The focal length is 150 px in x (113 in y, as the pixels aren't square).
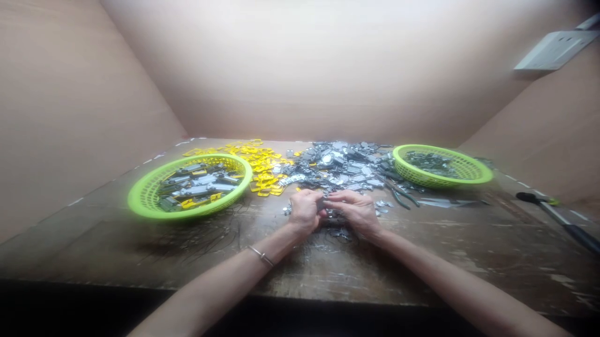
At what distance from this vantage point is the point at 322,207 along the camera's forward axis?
300 mm

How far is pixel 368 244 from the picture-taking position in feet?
0.909

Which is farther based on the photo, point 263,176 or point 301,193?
point 263,176

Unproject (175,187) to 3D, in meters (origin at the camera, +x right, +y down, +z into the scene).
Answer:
(-0.279, 0.058, 0.320)

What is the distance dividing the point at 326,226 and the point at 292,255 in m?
0.093

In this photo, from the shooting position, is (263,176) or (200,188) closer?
(200,188)

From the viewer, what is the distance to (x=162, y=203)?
0.297 m

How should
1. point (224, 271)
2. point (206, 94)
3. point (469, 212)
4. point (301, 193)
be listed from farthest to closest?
point (206, 94) > point (469, 212) > point (301, 193) > point (224, 271)

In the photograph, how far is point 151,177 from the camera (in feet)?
1.059

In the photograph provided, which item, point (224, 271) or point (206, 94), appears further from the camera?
point (206, 94)

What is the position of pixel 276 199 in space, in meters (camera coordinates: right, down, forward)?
(-0.067, 0.108, 0.370)

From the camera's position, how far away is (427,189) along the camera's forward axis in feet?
1.353

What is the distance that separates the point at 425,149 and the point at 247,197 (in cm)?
59.5

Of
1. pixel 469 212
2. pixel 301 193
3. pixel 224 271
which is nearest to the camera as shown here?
pixel 224 271

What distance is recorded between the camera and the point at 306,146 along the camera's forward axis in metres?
0.620

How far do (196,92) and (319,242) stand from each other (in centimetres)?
74.2

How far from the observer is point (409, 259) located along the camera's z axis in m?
0.214

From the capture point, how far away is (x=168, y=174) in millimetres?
353

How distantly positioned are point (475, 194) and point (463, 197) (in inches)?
1.85

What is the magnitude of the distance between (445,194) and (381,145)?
337 millimetres

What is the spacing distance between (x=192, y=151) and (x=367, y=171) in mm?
626

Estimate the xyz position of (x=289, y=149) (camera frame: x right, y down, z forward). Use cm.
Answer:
(-5.6, -9.4, 58.6)

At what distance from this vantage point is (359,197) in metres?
0.265
